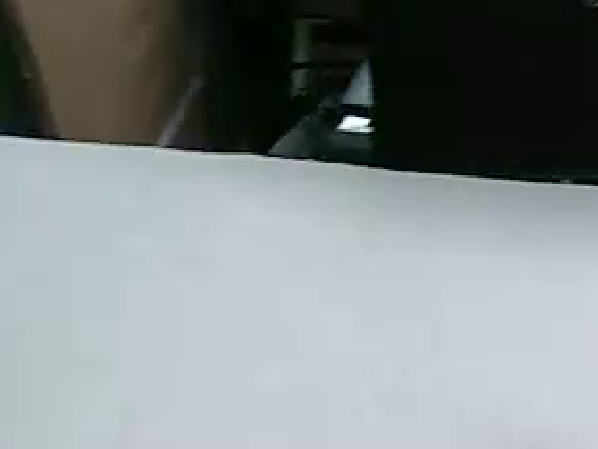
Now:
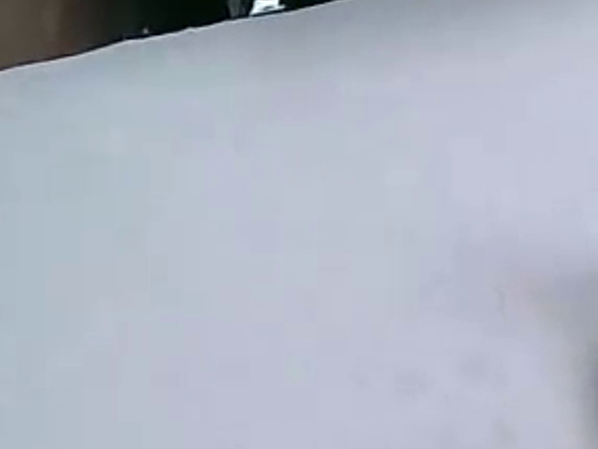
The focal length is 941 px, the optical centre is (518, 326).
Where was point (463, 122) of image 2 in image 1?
[520, 319]
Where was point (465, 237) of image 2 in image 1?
[503, 428]
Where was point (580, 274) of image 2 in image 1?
out of view
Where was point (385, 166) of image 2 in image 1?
[448, 341]
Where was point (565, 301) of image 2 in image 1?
out of view
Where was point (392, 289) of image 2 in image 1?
out of view
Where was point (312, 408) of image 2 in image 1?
out of view
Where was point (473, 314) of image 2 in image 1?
out of view
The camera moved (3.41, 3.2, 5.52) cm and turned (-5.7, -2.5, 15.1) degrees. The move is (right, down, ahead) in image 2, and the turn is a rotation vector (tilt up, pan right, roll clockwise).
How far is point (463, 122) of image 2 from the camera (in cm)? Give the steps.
In image 1: (520, 319)
Lens distortion: small
Corrected for the turn = (520, 319) rotated by (5.7, 2.5, -15.1) degrees = (547, 220)
Disparity in y = 220 − 122 = 98 px
Pixels from centre = 220 − 326 = -106 px
Depth = (focal length × move down − pixels from centre × move ahead) ÷ disparity = (941 × 3.2 − (-106) × 5.52) ÷ 98 = (3011.2 − (-585.12)) ÷ 98 = 3596.32 ÷ 98 = 36.7 cm
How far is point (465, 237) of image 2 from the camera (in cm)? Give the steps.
In image 1: (503, 428)
Lens distortion: small
Corrected for the turn = (503, 428) rotated by (5.7, 2.5, -15.1) degrees = (558, 330)
Disparity in x = 558 − 465 = 93 px
Pixels from centre = 558 − 518 = 40 px
Depth = (focal length × move right − pixels from centre × move ahead) ÷ disparity = (941 × 3.41 − 40 × 5.52) ÷ 93 = (3208.81 − 220.8) ÷ 93 = 2988.01 ÷ 93 = 32.1 cm
